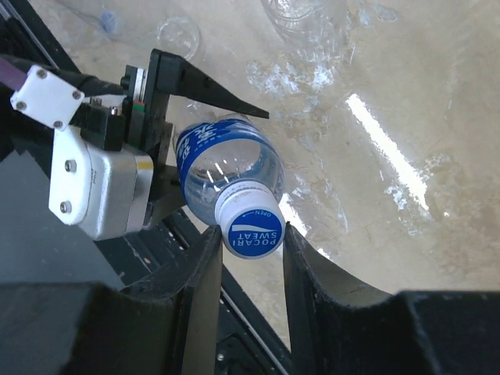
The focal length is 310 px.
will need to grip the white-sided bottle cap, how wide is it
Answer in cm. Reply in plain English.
My estimate is 2.6 cm.
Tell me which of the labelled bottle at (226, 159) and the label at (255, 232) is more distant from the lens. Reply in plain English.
The labelled bottle, it's more distant.
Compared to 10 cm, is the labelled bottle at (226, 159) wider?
no
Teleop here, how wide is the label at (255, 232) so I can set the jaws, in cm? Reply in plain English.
2.3 cm or so.
